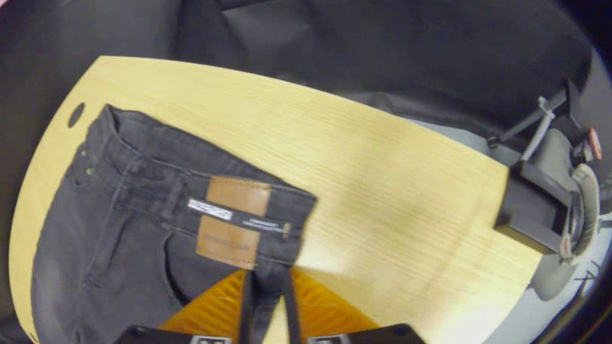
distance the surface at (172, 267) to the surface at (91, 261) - 0.11 m
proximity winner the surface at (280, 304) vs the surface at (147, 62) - The surface at (280, 304)
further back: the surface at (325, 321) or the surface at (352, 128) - The surface at (352, 128)
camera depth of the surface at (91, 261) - 0.15 m
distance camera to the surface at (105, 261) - 0.15 m
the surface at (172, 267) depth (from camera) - 0.14 m
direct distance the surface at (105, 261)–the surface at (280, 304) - 0.16 m
